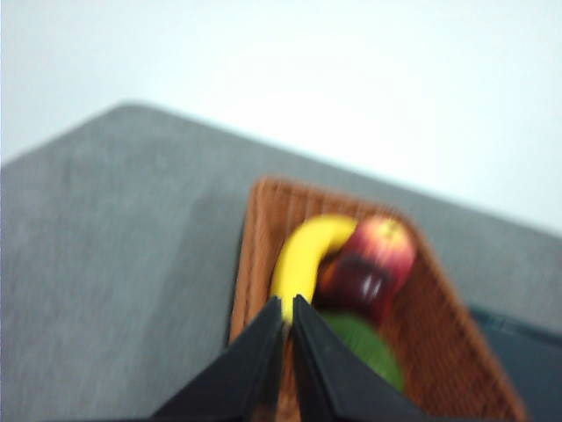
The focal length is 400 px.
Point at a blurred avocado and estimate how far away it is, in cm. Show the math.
Pixel: (364, 347)
Opposite edges: (336, 313), (403, 380)
Size in pixels = sqrt((403 - 336)^2 + (380 - 313)^2) = 95 px
Physical size: about 6.4 cm
Depth = focal length * physical size / size in pixels = 400 * 6.4 / 95 = 26.9 cm
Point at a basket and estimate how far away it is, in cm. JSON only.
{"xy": [439, 344], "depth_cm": 32.9}
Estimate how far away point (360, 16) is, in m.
0.639
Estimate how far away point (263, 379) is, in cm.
8.5
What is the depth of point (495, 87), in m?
0.678
